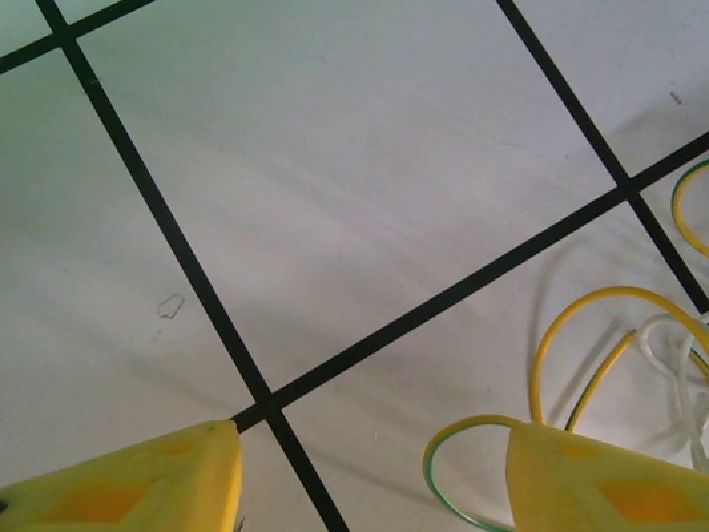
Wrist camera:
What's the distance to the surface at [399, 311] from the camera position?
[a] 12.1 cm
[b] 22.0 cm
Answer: a
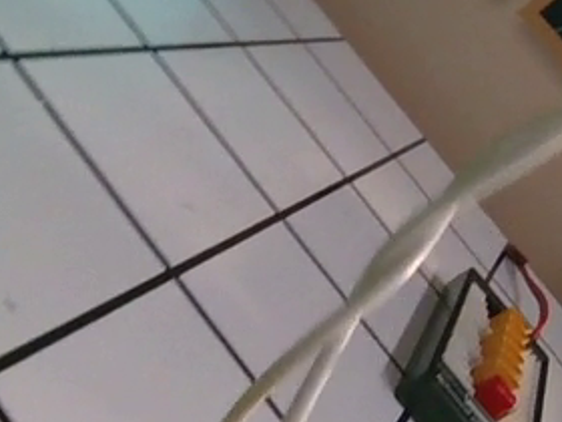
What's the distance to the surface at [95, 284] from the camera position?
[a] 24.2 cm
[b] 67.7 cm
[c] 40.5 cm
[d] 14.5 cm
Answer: a
